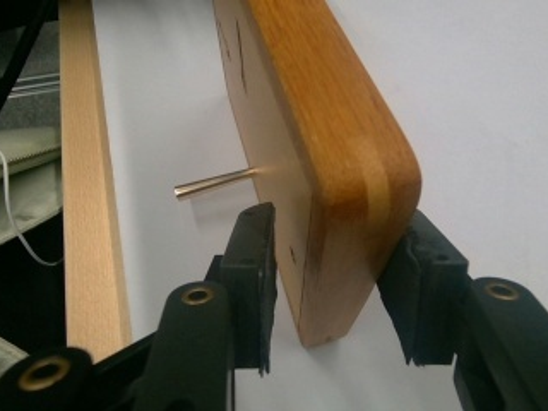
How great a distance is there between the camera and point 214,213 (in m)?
0.200

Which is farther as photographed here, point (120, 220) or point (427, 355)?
point (120, 220)

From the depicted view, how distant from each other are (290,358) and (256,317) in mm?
101

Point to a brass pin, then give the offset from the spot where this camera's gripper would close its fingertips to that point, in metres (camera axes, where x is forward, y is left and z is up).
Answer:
(214, 184), offset (0.093, 0.047, 0.018)

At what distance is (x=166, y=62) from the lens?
262 mm

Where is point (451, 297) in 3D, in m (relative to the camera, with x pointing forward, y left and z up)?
(0.071, -0.035, -0.018)

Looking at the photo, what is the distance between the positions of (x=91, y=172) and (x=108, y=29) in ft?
0.388

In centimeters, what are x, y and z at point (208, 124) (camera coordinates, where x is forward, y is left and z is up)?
(23.3, 4.0, 5.0)

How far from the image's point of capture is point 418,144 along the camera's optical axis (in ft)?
0.748

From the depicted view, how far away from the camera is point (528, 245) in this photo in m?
0.192

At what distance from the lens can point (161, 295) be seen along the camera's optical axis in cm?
17.7

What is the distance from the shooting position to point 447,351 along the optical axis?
7.4 centimetres

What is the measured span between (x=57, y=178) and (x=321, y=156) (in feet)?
0.922

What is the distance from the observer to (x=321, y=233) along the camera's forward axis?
0.224ft

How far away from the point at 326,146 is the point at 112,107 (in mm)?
214

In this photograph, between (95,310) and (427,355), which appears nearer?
(427,355)

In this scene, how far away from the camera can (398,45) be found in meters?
0.280
